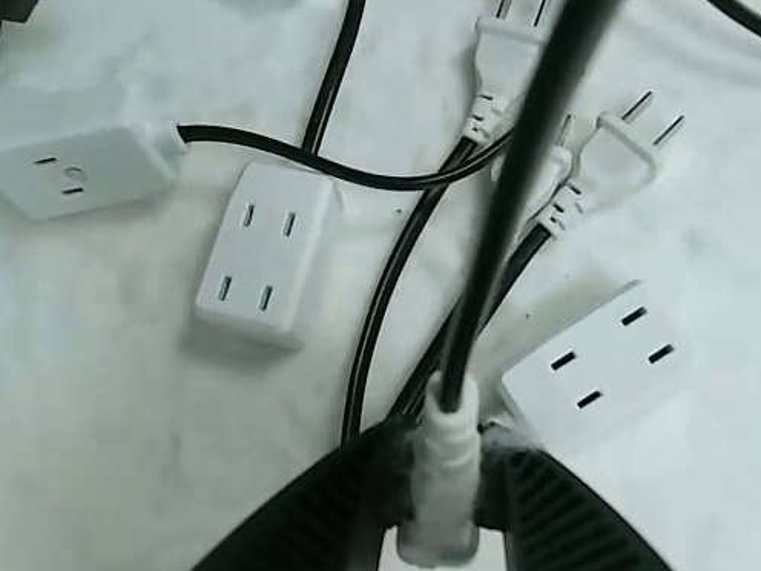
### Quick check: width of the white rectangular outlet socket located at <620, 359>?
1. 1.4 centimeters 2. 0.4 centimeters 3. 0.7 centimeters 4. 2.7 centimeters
4

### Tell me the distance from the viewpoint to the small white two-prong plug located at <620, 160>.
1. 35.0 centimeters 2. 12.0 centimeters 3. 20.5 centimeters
3

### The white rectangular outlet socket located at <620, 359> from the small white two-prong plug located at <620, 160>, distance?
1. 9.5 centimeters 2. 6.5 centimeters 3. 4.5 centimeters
2

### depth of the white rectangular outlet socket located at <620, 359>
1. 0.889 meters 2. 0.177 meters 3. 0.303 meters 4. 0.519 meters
2

